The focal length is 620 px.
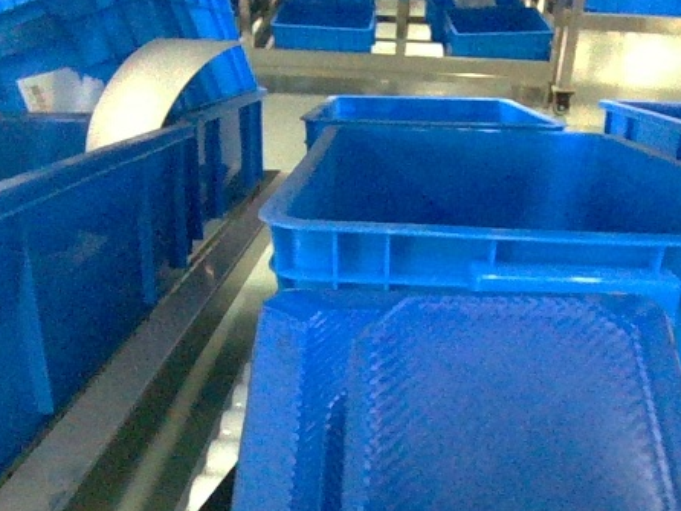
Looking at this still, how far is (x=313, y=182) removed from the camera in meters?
0.450

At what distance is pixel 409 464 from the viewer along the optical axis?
64mm

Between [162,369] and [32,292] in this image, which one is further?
[162,369]

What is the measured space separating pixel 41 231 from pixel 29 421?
0.396 feet

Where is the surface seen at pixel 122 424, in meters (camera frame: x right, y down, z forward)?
(-0.136, 0.107, 0.391)

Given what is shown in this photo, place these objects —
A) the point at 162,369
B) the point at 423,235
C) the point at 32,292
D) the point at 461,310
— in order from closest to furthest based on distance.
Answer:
the point at 461,310 < the point at 423,235 < the point at 32,292 < the point at 162,369

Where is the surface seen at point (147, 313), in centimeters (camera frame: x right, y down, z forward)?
(-18.2, 5.6, 59.7)

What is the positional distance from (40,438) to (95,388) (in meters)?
0.045

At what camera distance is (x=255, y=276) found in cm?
75.1

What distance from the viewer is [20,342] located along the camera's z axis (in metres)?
0.386

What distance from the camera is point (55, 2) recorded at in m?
0.702

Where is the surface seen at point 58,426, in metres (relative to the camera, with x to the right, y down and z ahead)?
(-0.173, 0.106, 0.388)

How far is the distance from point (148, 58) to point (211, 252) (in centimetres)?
21.2

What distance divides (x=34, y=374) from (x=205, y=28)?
63.4 centimetres

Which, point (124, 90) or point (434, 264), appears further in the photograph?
point (124, 90)

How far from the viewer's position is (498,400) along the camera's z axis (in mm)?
63

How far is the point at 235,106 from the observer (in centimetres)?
89.4

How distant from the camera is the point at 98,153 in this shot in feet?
1.540

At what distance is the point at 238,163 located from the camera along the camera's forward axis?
99.1 centimetres

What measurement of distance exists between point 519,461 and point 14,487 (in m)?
0.348

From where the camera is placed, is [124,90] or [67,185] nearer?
[67,185]

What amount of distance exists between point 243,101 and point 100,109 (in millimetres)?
306

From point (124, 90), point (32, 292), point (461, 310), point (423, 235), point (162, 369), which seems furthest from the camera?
point (124, 90)
